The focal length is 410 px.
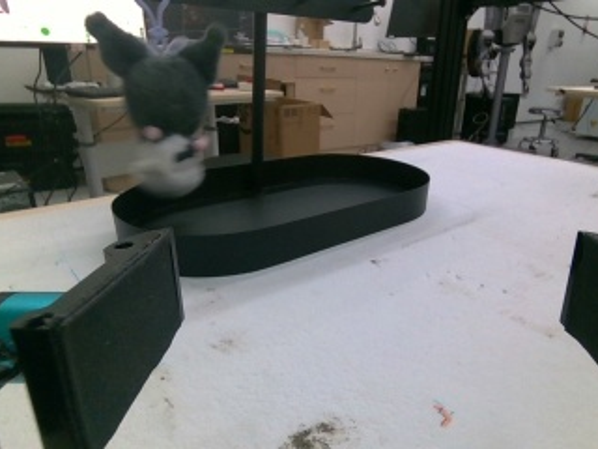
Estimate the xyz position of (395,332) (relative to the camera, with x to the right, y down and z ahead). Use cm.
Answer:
(5.2, 5.8, 21.4)

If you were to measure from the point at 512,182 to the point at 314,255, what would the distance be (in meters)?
0.33

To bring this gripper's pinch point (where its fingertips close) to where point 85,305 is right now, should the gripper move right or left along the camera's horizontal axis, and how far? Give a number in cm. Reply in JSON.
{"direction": "left", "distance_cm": 4.9}

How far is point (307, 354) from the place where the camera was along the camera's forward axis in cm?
19.9

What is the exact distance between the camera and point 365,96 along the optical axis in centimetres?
312.6

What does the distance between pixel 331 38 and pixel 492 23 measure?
1.20 meters

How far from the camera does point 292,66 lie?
2.71 meters

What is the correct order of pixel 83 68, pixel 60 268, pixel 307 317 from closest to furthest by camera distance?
pixel 307 317 → pixel 60 268 → pixel 83 68

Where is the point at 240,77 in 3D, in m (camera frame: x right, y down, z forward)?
(-0.314, -0.796, 2.227)

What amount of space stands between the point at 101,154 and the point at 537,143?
3587mm

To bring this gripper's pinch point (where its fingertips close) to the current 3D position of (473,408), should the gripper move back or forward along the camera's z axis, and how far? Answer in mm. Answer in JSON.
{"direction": "forward", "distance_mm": 53}

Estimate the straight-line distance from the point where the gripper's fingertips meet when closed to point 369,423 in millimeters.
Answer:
87

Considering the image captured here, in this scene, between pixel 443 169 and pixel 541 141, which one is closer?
pixel 443 169

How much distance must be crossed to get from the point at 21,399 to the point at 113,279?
0.15 meters

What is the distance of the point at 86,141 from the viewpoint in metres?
1.64

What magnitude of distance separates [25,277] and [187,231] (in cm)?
11.0

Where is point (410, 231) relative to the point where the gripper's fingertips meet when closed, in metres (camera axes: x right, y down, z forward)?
(0.077, -0.002, 0.230)

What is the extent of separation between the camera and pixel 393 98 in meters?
3.29

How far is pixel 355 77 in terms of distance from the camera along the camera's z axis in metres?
3.02

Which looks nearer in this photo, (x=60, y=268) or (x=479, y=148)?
(x=60, y=268)

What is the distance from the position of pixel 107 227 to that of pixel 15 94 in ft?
9.17

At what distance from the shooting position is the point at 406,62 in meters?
3.25

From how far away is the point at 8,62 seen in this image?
2.50 m

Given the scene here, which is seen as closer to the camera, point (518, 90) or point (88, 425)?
point (88, 425)

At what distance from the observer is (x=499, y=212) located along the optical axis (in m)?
0.39

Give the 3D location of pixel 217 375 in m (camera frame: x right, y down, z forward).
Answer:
(-0.036, 0.068, 0.186)

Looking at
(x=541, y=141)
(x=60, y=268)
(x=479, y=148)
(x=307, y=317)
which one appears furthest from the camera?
(x=541, y=141)
